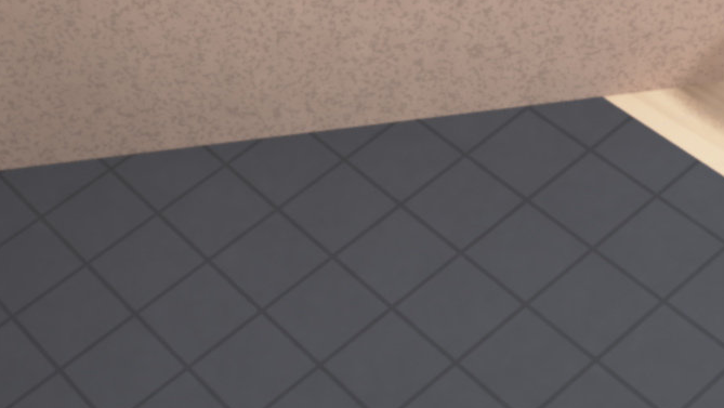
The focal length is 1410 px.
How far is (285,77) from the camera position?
16.15 inches

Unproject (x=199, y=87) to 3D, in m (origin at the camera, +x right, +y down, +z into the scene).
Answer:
(-0.047, -0.034, 0.413)

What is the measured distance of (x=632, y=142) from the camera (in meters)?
0.406

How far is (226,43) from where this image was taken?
40.0cm

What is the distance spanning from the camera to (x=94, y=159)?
17.12 inches

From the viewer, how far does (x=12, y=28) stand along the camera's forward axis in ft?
1.291

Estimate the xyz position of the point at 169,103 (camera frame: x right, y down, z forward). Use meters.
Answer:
(-0.057, -0.030, 0.417)

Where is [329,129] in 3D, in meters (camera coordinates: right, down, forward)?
(-0.010, -0.023, 0.428)

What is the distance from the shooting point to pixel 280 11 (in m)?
0.391

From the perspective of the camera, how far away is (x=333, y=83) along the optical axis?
41.3 cm

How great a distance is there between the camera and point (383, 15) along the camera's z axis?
0.393 meters

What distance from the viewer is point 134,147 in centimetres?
43.2
